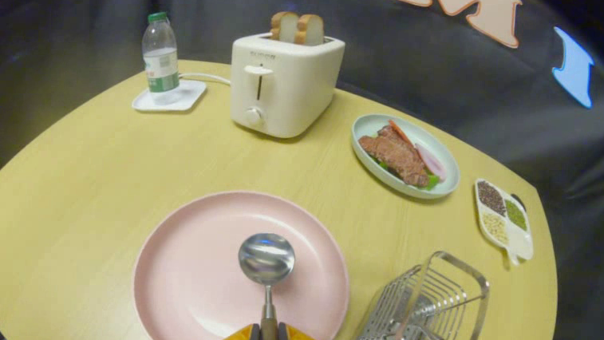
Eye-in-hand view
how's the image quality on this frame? Decently lit, slightly soft
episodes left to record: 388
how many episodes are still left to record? 388 episodes
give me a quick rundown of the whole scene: A light wood-coloured table holds a pink plate, a white toaster with two bread slices, a bottle on a white tray, a dish of what looks like meat with greens, a divided dish and a metal wire rack or basket. A gripper at the bottom edge is holding a spoon over the plate. Behind the table is a dark backdrop with parts of some large letters on it.
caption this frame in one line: A gripper holds a metal spoon over an empty plate on a table set with a toaster, a dish of food and a few other items.
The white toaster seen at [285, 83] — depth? Maybe 33.2 cm.
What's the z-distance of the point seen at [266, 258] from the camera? Looks like 18.3 cm.
